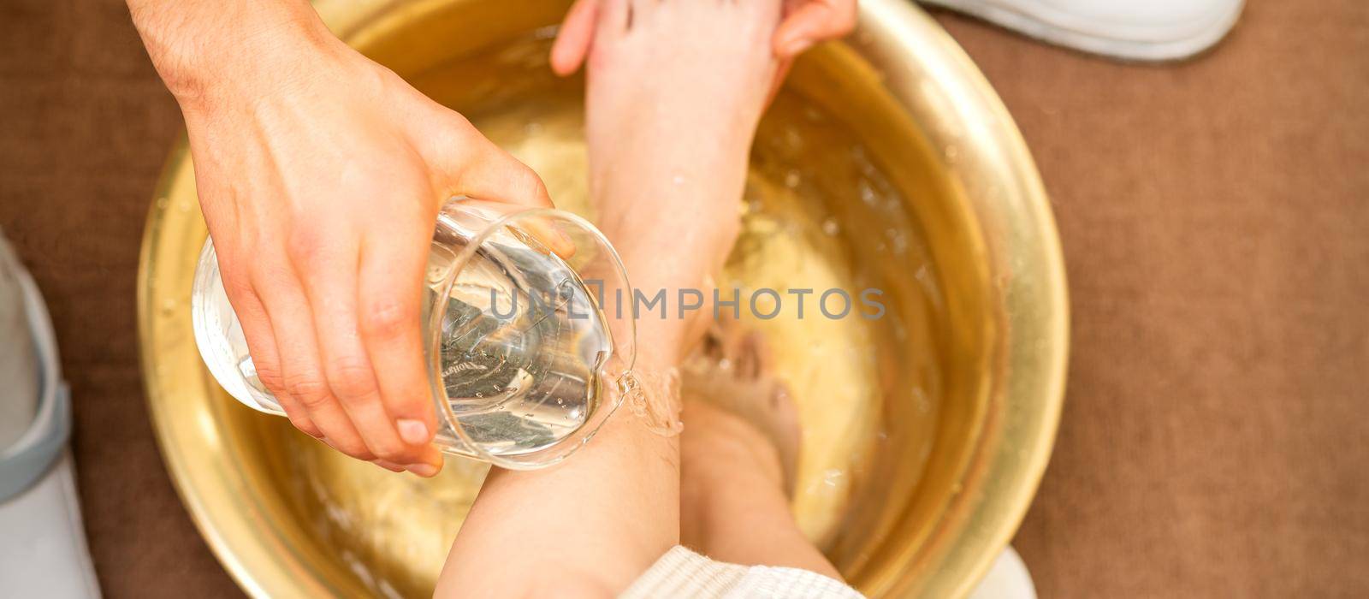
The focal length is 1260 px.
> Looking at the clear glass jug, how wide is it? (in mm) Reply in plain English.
Edge to edge, the clear glass jug spans 92 mm.
